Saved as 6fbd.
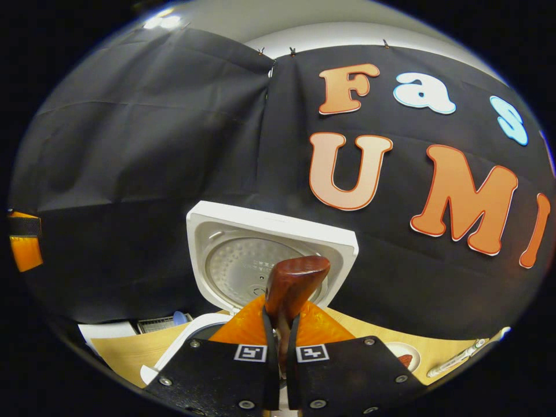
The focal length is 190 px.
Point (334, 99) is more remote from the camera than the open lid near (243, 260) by 35.0 centimetres.
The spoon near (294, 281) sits 8.0 centimetres from the camera.
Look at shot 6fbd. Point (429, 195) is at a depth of 43.4 centimetres.
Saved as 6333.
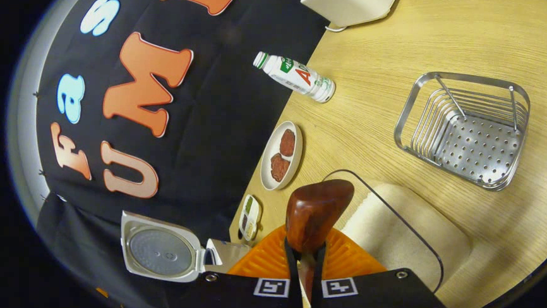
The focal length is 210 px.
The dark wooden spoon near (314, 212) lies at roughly 8.3 centimetres from the camera.
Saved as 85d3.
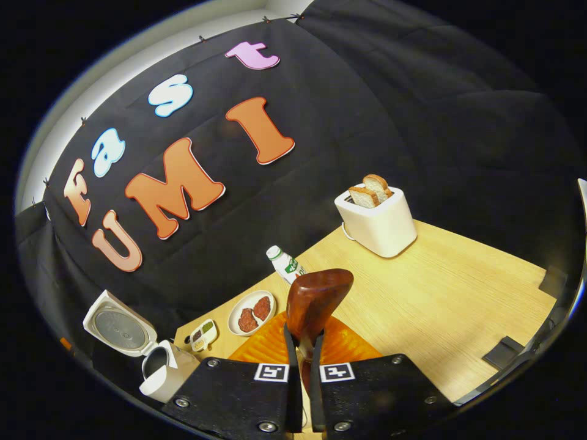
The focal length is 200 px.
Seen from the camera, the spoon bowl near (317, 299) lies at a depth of 8.1 centimetres.
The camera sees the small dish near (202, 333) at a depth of 57.6 centimetres.
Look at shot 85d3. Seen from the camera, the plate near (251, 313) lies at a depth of 55.8 centimetres.
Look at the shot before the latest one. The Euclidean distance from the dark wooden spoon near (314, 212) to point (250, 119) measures 72.5 centimetres.
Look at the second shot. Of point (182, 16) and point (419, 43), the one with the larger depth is point (182, 16).
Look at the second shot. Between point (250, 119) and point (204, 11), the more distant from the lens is point (250, 119).
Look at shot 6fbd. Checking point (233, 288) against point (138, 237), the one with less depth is point (233, 288).
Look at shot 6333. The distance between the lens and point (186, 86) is 64.6 centimetres.
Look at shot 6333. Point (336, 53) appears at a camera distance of 44.6 centimetres.
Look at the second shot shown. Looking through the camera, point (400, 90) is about 24.6 centimetres away.
